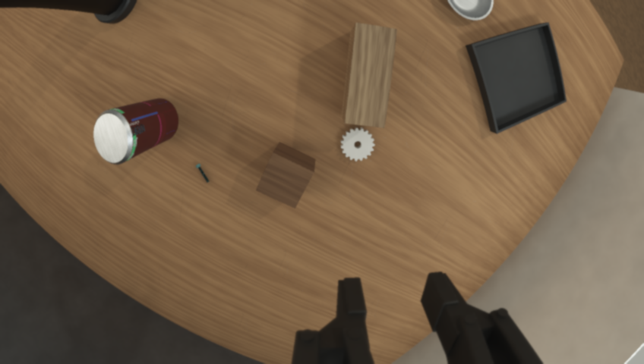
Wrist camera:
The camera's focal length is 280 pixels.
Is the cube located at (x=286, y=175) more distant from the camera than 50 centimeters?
nope

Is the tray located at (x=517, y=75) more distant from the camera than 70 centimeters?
nope

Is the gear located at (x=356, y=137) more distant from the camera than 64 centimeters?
nope

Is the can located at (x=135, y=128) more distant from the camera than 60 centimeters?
nope

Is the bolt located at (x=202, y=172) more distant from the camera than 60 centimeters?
nope

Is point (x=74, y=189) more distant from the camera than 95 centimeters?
nope

